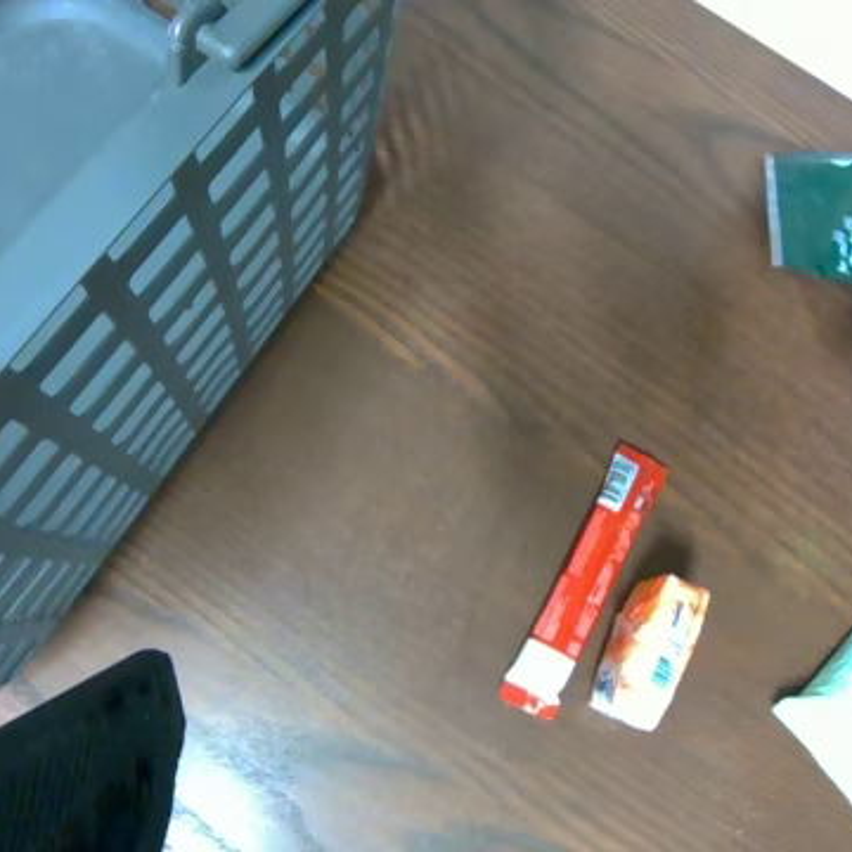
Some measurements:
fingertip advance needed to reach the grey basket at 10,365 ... 4.1 in
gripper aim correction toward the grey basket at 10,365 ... left 5.0 in, then up 0.1 in
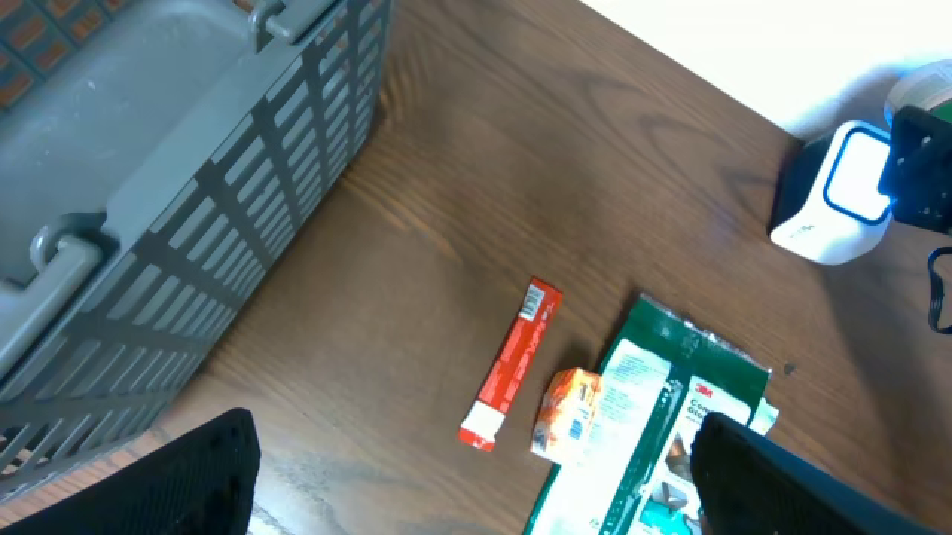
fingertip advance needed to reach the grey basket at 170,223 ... 4.6 in
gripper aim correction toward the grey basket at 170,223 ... left 5.1 in, then up 0.0 in
